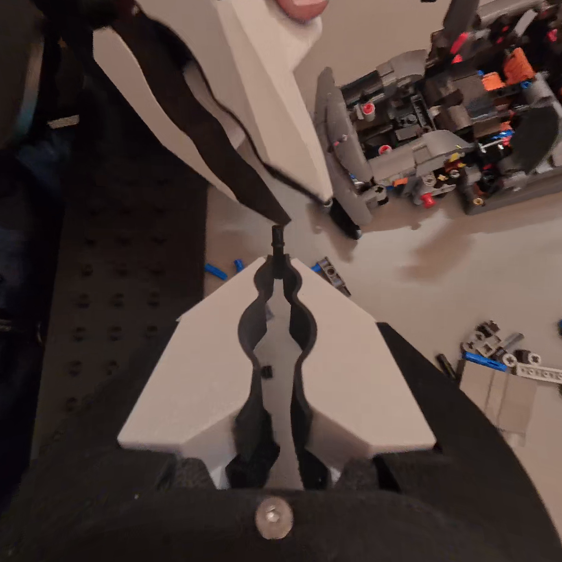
Input: what is distance of the spot at pixel [23, 16] to the camera
Use cm.
Output: 18.0 cm
Input: how far away is the spot at pixel [474, 533] from the camera in this shot
Use cm.
Output: 5.0 cm
Input: Checking: how far is the spot at pixel [365, 189] from my camera right now, in cm?
Output: 21.5 cm
Input: which of the spot at pixel [241, 428] and the spot at pixel [245, 15] does the camera see from farther away
Output: the spot at pixel [245, 15]
Input: Need to know if the spot at pixel [520, 162] is further from the camera than the spot at pixel [465, 278].
Output: no
